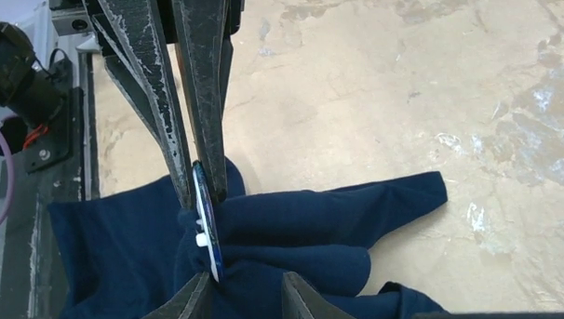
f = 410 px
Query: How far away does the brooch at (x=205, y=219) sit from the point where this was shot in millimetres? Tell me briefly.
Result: Estimated at 133 mm.
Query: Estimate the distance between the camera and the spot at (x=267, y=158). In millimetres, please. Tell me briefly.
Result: 431 mm or so.
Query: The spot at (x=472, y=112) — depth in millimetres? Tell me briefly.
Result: I'd say 392 mm.
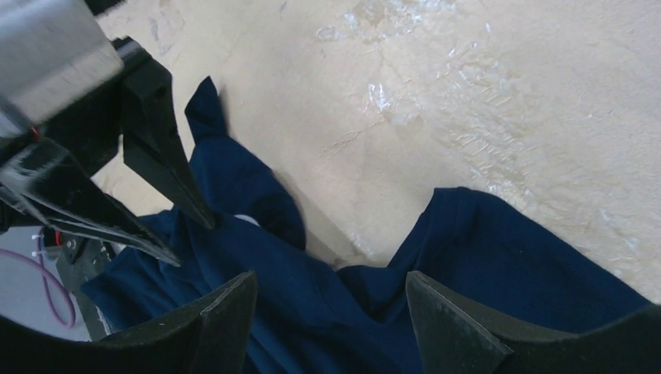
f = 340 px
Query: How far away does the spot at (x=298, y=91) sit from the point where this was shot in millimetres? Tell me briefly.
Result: Estimated at 298 mm.
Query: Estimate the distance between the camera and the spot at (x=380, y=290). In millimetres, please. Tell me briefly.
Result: 225 mm or so.
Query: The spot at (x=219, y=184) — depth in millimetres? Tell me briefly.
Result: I'd say 331 mm.
